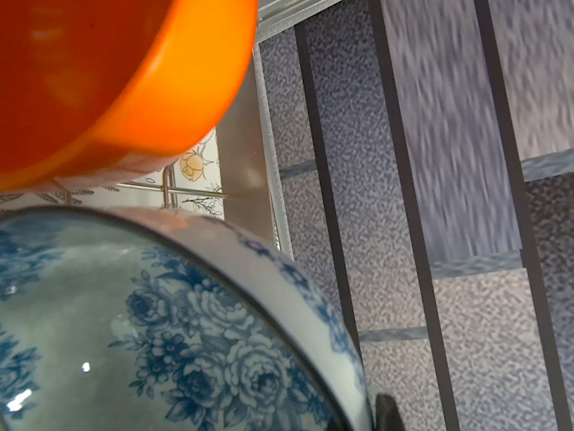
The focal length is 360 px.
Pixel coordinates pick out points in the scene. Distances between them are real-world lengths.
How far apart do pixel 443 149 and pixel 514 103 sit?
0.07m

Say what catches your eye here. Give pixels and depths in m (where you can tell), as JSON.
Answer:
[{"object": "orange bowl", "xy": [78, 35]}, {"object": "blue-white floral bowl", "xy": [151, 377], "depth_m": 0.131}]

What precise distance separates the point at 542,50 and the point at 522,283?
0.18 meters

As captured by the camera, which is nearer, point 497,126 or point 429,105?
point 497,126

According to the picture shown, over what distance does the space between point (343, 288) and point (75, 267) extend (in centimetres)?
28.5

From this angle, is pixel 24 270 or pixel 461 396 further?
pixel 461 396

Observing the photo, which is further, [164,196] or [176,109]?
[164,196]

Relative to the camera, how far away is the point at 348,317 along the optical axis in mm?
367

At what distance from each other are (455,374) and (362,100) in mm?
255

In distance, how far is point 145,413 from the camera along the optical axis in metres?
0.13

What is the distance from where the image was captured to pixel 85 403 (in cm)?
12.7

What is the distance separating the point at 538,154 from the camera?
260 millimetres

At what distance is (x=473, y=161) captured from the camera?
0.29 meters

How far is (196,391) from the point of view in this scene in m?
0.13

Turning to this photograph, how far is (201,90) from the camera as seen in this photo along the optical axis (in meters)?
0.10

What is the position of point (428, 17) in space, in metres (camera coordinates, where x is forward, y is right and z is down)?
(0.305, 0.128, -0.166)

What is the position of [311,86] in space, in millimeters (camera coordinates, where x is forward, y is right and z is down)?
(379, 29, -125)

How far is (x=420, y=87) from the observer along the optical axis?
1.026 ft
